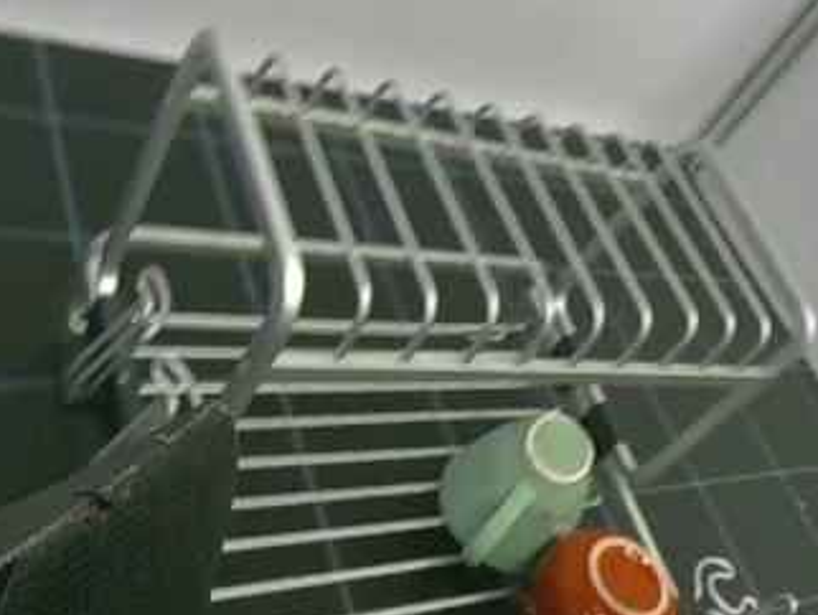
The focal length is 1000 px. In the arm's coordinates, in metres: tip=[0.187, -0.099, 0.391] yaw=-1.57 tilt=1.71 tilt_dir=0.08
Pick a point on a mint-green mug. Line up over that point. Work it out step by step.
Mint-green mug: pixel (519, 481)
Where the gripper would land: below the image
Error right in the image ≈ 0.149 m
Error up in the image ≈ 0.247 m
Image right, in the arm's axes = (cos(yaw), sin(yaw)) = (cos(-1.57), sin(-1.57)) = (0.001, -1.000)
Image up, in the arm's axes = (-sin(yaw), cos(yaw)) = (1.000, 0.001)
Move = error right × image right + error up × image up = 0.149 × (0.001, -1.000) + 0.247 × (1.000, 0.001) = (0.247, -0.149) m
New position = tip + move = (0.187, -0.099) + (0.247, -0.149) = (0.434, -0.248) m
Length of the move = √(0.247² + (-0.149)²) = 0.288 m
Already lined up (within 0.02 m)? 0.288 ≥ 0.02, so no
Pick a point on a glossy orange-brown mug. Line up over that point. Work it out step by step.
Glossy orange-brown mug: pixel (600, 608)
Where the gripper would land: below the image
Error right in the image ≈ 0.196 m
Error up in the image ≈ 0.182 m
Image right, in the arm's axes = (cos(yaw), sin(yaw)) = (cos(-1.57), sin(-1.57)) = (0.001, -1.000)
Image up, in the arm's axes = (-sin(yaw), cos(yaw)) = (1.000, 0.001)
Move = error right × image right + error up × image up = 0.196 × (0.001, -1.000) + 0.182 × (1.000, 0.001) = (0.182, -0.196) m
New position = tip + move = (0.187, -0.099) + (0.182, -0.196) = (0.369, -0.295) m
Length of the move = √(0.182² + (-0.196)²) = 0.267 m
Already lined up (within 0.02 m)? 0.267 ≥ 0.02, so no
